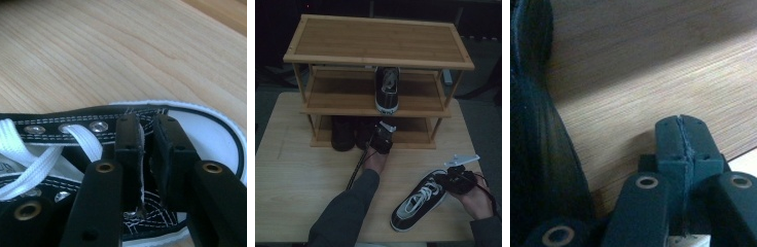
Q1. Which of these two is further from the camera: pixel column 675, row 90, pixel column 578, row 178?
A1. pixel column 675, row 90

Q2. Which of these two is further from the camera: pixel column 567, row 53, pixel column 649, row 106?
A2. pixel column 567, row 53

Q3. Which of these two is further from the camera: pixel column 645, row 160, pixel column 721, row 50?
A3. pixel column 721, row 50

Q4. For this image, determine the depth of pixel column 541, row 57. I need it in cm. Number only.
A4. 13.6

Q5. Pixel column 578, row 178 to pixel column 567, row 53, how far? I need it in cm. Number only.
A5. 7.7

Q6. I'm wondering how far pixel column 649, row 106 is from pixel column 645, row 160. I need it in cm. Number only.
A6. 4.7

